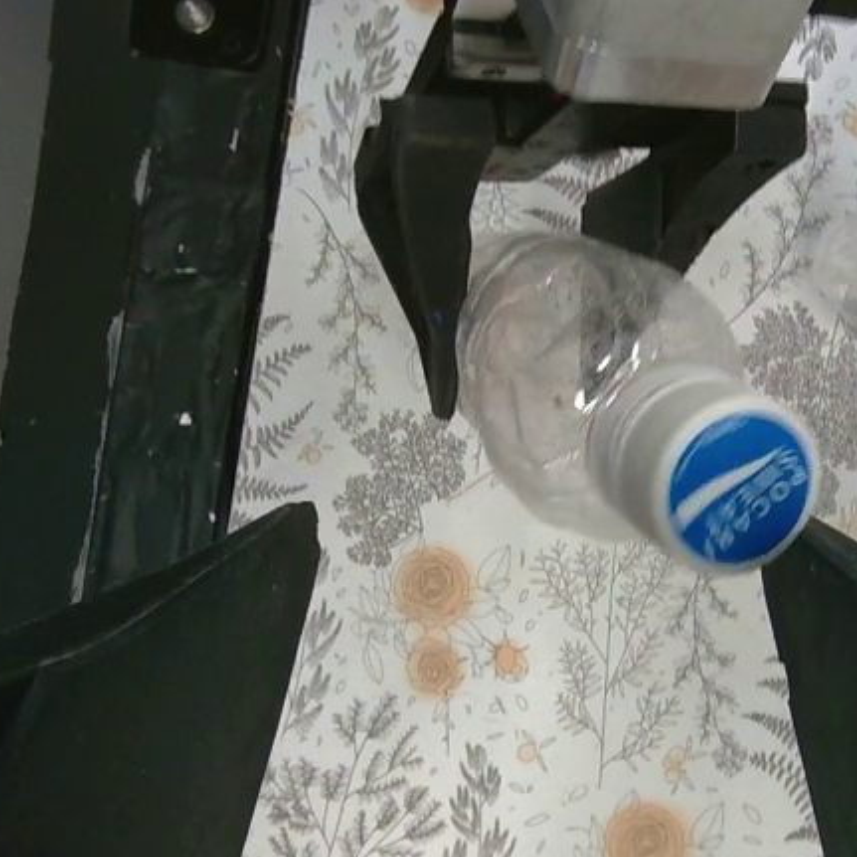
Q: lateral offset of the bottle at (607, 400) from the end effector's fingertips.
1.3 centimetres to the right
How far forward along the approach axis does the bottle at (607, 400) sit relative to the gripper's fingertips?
1.3 centimetres
